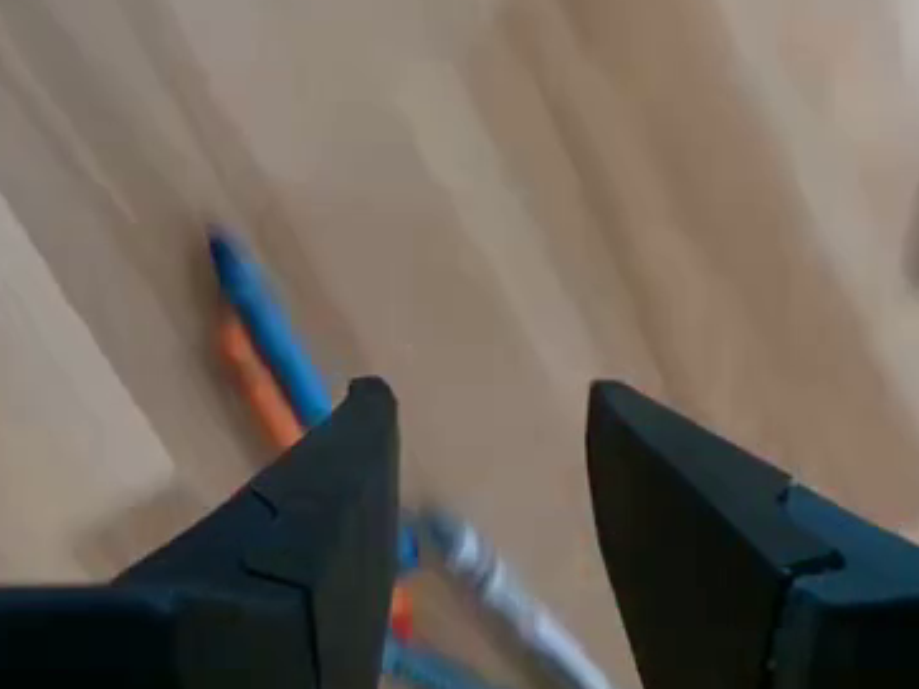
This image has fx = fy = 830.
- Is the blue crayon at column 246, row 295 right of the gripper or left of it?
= left
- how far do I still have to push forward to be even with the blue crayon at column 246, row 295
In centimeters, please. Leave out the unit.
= 8.0
